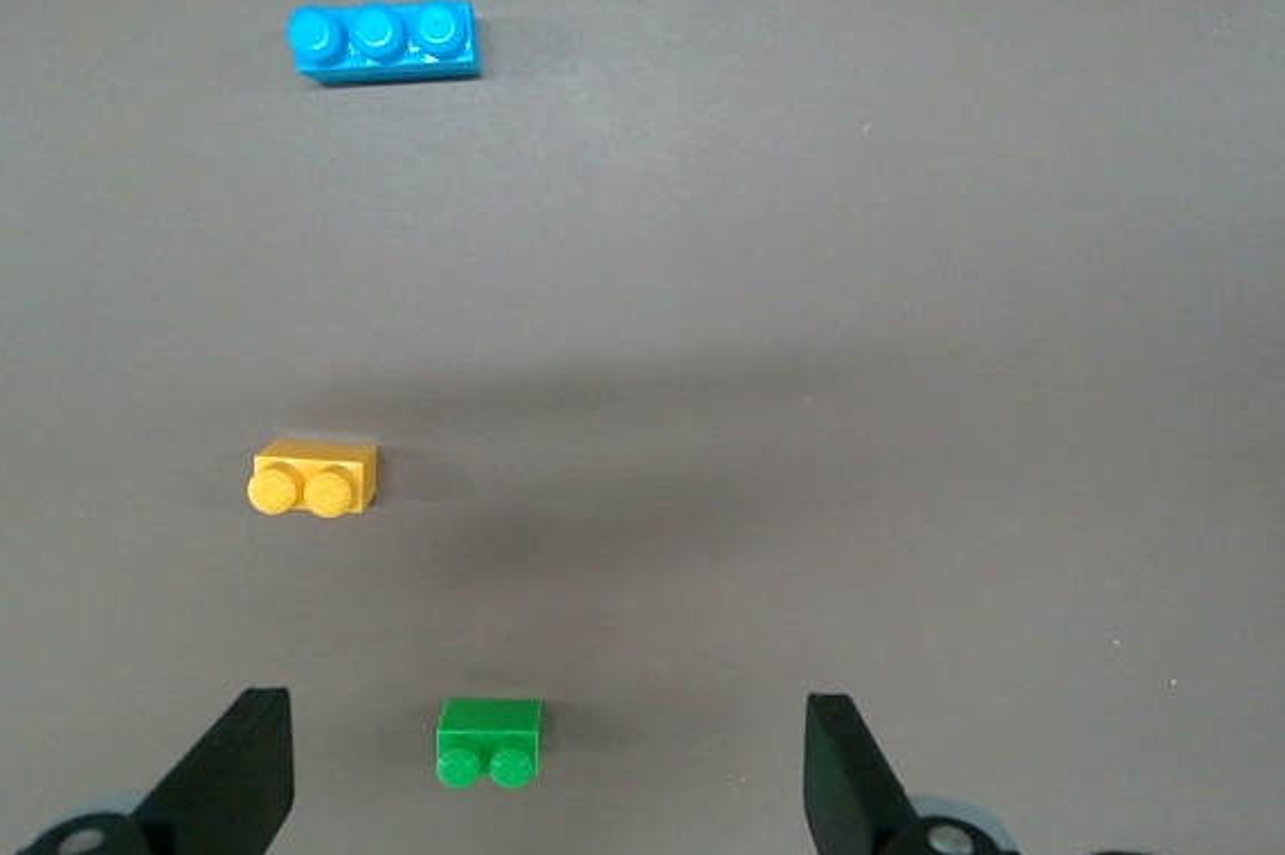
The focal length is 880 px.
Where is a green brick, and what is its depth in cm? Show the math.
Position in the image: (491, 743)
Opposite edges: (437, 743), (541, 743)
Apparent span = 541 − 437 = 104 px
Real span ≈ 6.4 cm
Distance from the camera = focal length × real span ÷ apparent span = 880 × 6.4 ÷ 104 = 54.2 cm
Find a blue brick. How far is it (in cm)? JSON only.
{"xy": [383, 41], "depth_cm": 44.6}
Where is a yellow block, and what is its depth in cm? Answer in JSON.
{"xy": [316, 482], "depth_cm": 48.5}
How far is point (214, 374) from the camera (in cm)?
52.4
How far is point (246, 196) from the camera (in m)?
0.506
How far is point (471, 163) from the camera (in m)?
0.507
